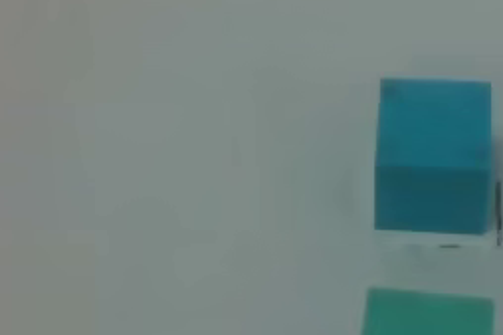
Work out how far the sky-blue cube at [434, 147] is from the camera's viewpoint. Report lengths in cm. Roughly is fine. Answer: The depth is 42 centimeters.
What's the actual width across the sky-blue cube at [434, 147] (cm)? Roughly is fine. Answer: About 4 centimeters.
